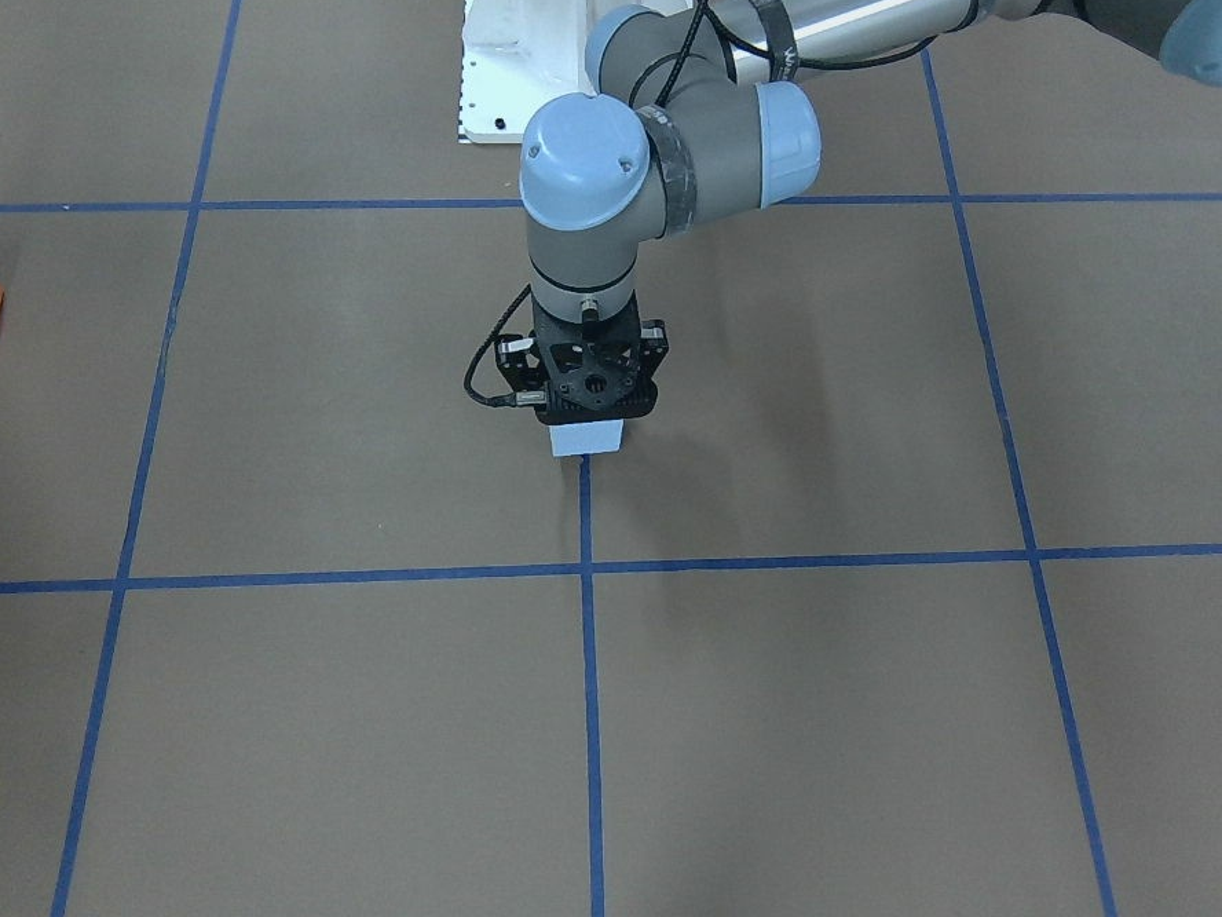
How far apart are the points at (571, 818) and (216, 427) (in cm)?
47.6
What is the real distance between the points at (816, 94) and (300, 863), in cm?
92.2
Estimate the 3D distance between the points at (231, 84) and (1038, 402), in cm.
91.3
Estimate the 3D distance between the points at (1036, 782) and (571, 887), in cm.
38.4
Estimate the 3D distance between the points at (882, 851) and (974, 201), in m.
0.664
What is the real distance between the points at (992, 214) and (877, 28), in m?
0.370
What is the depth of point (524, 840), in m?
0.742
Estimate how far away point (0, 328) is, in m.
0.899
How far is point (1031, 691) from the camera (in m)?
0.810
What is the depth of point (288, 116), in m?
1.021
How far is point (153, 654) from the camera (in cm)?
78.5
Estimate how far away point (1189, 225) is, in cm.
102.0
